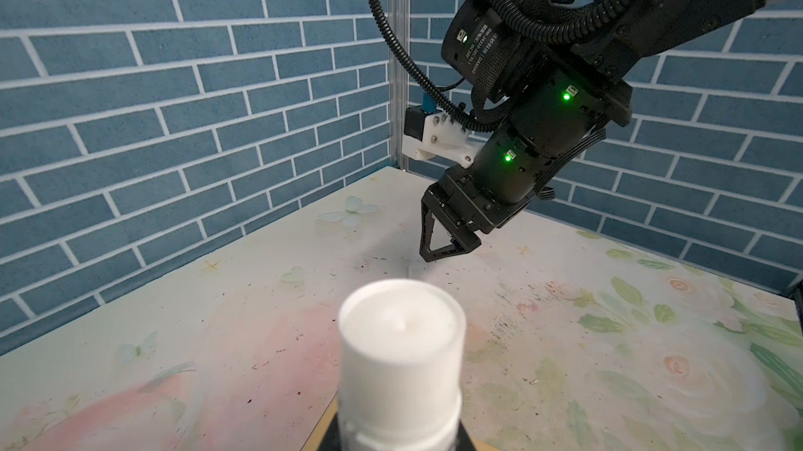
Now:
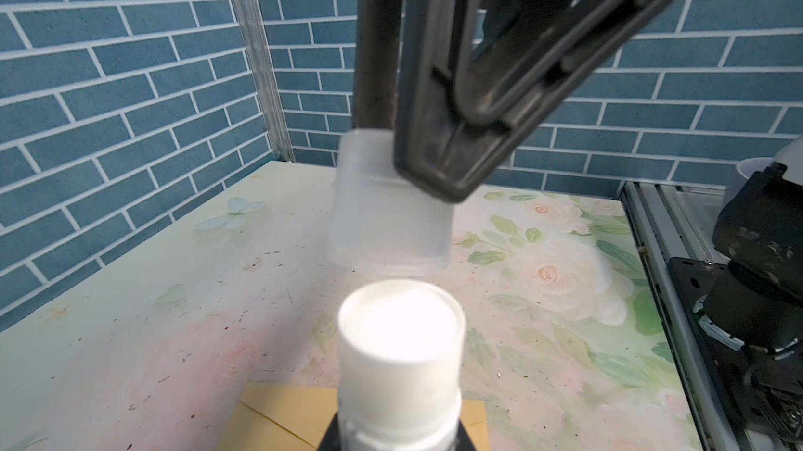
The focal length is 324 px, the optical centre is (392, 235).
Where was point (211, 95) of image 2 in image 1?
[352, 101]
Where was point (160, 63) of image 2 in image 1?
[320, 70]
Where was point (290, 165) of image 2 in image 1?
[403, 173]
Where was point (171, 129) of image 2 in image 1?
[316, 128]
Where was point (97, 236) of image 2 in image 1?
[245, 208]
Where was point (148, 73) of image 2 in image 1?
[309, 79]
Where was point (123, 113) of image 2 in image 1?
[285, 111]
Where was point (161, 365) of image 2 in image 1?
[280, 337]
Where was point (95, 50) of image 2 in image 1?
[277, 57]
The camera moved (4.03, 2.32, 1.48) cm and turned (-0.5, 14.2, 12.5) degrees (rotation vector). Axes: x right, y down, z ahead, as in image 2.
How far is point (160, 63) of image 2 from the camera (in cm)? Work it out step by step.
Match in image 1: (320, 70)
Lens distortion: small, but non-square pixels can throw off triangulation
Depth ≈ 52.6 cm
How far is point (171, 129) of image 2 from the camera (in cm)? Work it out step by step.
Match in image 1: (316, 128)
Lens distortion: small
With the camera's turn undone = (316, 128) rotated by (0.5, -14.2, -12.5) degrees = (199, 144)
Parallax in x = 199 − 171 = 28 px
Pixels from centre = 199 − 392 = -193 px
Depth = (focal length × move right − pixels from centre × move ahead) / parallax = (324 × 4.03 − (-193) × 1.48) / 28 = (1305.72 − (-285.64)) / 28 = 1591.36 / 28 = 56.8 cm
